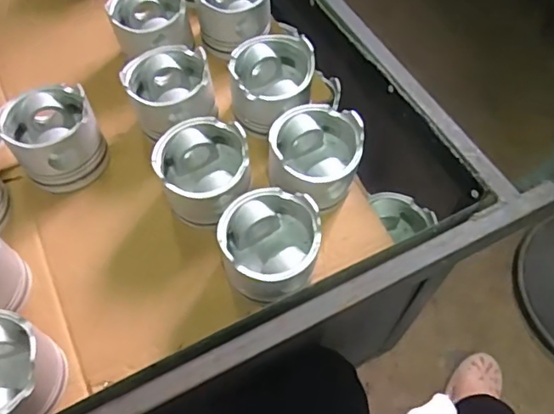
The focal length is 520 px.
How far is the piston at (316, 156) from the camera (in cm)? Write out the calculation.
Edge pixels: (321, 103), (321, 210)
True size ≈ 11.0 cm
Size in pixels = 210 − 103 = 107 px
Distance = focal length × true size / size in pixels = 520 × 11.0 / 107 = 53.5 cm
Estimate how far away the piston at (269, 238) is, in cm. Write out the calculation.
Edge pixels: (269, 187), (269, 302)
True size ≈ 10.9 cm
Size in pixels = 302 − 187 = 115 px
Distance = focal length × true size / size in pixels = 520 × 10.9 / 115 = 49.3 cm
